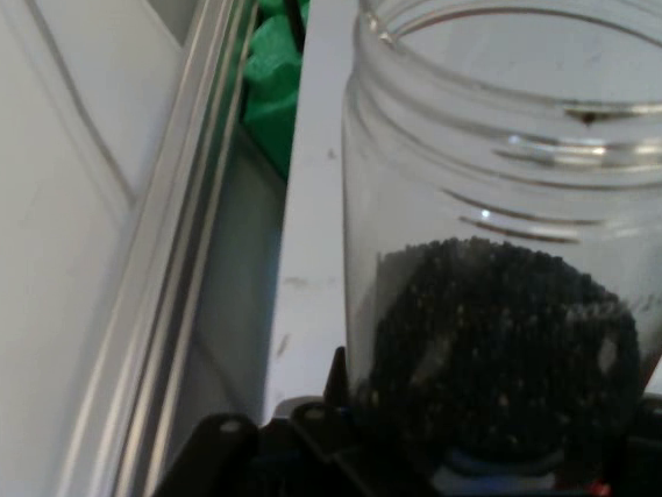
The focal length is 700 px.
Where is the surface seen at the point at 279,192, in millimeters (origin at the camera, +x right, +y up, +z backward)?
(-73, 79, -997)

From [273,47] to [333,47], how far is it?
186 millimetres

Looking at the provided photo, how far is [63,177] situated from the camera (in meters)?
0.65

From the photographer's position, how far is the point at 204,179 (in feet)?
2.35

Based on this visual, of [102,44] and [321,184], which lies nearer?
[321,184]

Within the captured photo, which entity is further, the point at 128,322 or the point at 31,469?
the point at 128,322

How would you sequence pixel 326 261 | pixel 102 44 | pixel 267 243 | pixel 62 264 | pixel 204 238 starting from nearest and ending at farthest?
pixel 326 261 < pixel 62 264 < pixel 204 238 < pixel 102 44 < pixel 267 243

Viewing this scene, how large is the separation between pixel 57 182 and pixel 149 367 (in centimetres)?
20.4

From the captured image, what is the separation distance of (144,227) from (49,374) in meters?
0.17

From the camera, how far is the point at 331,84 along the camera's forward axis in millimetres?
657

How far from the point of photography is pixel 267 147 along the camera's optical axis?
2.974ft

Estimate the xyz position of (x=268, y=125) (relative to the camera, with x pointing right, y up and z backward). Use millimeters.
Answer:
(-77, 152, -865)

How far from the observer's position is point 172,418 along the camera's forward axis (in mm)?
561

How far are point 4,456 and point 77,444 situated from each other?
0.164 ft

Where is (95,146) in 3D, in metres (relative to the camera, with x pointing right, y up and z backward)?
(-0.232, 0.101, -0.698)

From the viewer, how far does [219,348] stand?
76.3cm

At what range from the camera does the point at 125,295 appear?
61.3 centimetres

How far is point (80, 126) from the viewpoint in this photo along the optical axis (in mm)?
687

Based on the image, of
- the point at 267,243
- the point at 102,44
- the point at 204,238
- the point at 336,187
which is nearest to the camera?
the point at 336,187

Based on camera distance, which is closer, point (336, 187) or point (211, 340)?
point (336, 187)

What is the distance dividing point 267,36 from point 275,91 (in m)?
0.09

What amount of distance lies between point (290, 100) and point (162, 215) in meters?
0.25

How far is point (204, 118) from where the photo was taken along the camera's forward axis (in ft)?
2.50
